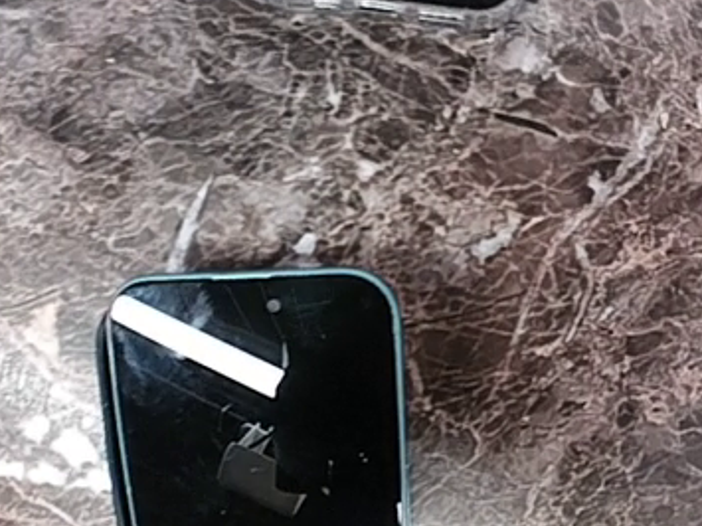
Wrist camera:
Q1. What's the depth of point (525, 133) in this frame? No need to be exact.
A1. 171 mm.

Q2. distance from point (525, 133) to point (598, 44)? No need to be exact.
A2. 34 mm.

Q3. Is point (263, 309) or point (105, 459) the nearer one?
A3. Point (263, 309).

